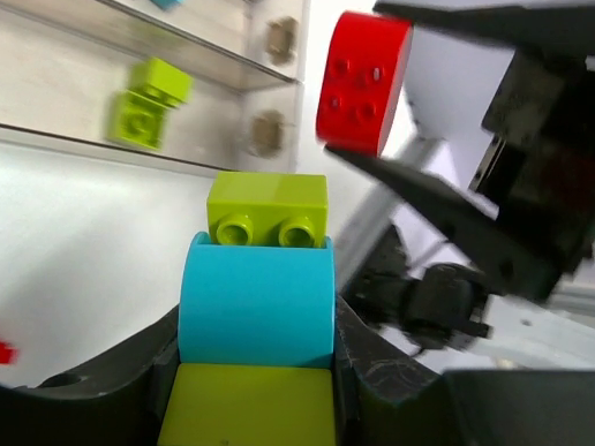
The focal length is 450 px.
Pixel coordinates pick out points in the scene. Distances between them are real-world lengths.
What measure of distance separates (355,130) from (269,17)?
8.48 inches

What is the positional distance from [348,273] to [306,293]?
43.9cm

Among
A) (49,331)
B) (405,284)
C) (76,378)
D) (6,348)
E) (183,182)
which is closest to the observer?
(76,378)

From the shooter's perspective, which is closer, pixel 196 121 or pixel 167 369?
pixel 167 369

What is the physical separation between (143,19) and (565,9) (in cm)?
21.1

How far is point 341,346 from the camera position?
0.309ft

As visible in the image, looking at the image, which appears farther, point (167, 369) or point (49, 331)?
point (49, 331)

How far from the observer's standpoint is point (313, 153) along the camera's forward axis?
1.561 feet

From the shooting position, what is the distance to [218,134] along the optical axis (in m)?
0.382

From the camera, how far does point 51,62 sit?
281 millimetres

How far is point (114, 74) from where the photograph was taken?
312mm

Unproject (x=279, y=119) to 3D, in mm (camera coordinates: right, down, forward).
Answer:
(-14, -82, 365)

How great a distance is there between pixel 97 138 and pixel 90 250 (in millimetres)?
76

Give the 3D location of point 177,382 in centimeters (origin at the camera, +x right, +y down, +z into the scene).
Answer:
(-2.5, 3.3, 9.2)

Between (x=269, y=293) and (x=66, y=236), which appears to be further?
(x=66, y=236)

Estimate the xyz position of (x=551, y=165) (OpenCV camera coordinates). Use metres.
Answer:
(0.107, -0.024, 0.193)

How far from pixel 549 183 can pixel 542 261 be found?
3.7cm

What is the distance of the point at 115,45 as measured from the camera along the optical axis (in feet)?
1.015

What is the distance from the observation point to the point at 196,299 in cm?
9.7

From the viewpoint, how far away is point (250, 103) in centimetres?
38.7

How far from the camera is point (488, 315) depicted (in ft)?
1.434

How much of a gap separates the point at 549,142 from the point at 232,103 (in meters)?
0.261

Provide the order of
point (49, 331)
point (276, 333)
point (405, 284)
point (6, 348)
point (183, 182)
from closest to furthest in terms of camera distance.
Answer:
point (276, 333) < point (6, 348) < point (49, 331) < point (183, 182) < point (405, 284)
